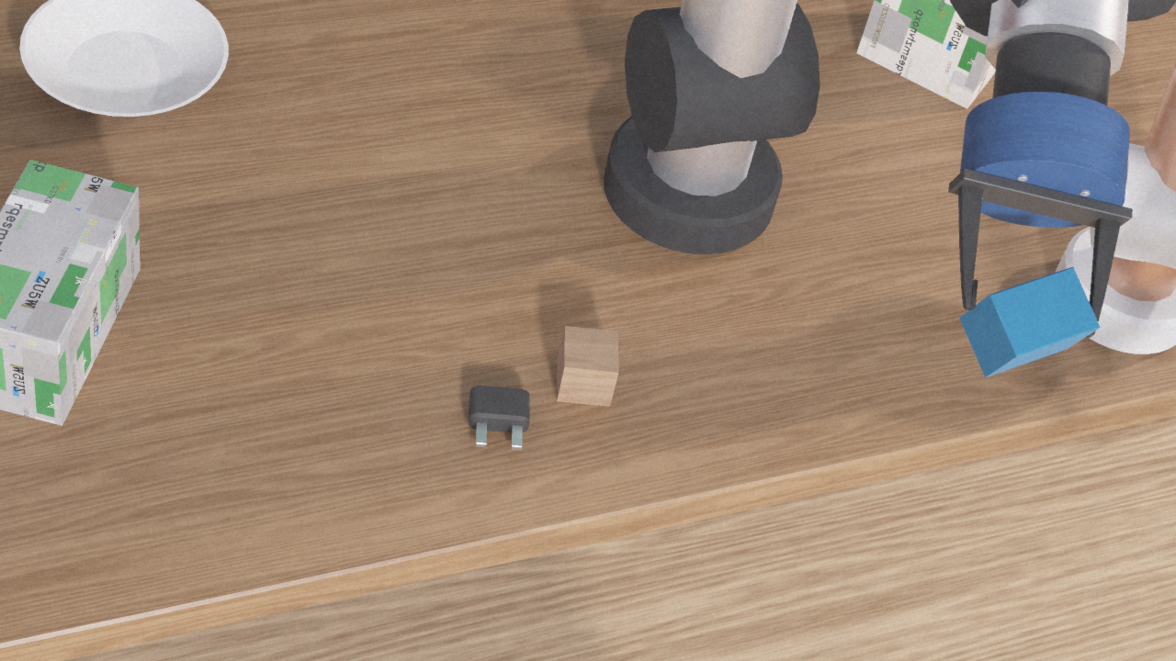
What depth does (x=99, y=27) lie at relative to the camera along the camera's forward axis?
4.743 feet

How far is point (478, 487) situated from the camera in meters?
1.238

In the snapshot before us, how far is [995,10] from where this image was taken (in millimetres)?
1070

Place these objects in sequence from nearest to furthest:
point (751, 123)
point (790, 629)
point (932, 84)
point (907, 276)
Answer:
1. point (751, 123)
2. point (907, 276)
3. point (932, 84)
4. point (790, 629)

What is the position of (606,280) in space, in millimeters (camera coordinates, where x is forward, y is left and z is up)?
(1368, -13, 34)

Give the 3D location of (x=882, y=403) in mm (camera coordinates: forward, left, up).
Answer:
(1334, -193, -48)

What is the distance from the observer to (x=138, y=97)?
1409 mm

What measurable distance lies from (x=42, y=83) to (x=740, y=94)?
473 millimetres

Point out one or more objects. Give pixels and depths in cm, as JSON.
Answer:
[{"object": "block", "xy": [587, 366], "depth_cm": 127.0}, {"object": "plate", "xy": [124, 53], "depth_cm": 143.5}]

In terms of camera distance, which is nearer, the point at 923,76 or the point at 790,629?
the point at 923,76

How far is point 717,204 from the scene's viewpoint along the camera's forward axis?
54.45 inches

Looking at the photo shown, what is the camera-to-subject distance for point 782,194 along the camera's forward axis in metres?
1.451

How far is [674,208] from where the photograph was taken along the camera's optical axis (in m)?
1.374

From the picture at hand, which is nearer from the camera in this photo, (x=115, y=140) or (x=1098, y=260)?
(x=1098, y=260)

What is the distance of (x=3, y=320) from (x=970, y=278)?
549 mm

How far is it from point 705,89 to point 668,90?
24 millimetres

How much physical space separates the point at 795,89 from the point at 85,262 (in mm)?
463

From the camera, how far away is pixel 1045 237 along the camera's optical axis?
1.464m
